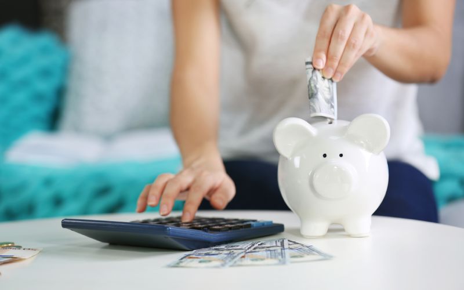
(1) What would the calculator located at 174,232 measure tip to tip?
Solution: It measures roughly 21.2 centimeters.
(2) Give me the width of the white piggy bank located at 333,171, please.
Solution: roughly 10.9 centimeters
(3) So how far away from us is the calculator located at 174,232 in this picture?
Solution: Close to 78.2 centimeters.
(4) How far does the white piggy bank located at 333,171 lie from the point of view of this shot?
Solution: It's about 83.2 centimeters away.
